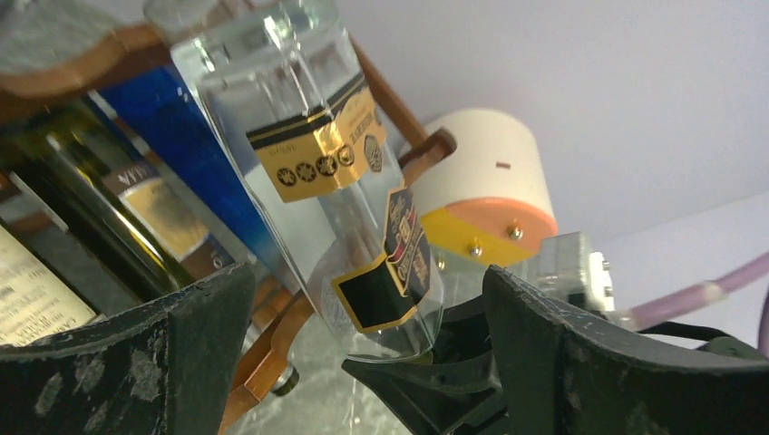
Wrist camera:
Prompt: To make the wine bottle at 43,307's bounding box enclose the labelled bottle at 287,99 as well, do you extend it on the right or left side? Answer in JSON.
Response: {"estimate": "right"}

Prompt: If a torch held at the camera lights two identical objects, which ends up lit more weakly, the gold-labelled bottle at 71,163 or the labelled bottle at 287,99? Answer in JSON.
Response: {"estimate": "the gold-labelled bottle"}

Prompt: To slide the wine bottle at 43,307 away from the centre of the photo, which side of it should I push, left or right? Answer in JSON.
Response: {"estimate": "right"}

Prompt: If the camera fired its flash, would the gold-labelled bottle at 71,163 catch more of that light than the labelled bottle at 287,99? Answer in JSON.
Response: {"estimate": "no"}

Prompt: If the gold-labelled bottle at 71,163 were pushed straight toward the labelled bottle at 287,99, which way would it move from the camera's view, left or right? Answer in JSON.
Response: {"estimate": "right"}

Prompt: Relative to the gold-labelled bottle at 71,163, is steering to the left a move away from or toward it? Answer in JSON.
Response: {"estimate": "toward"}

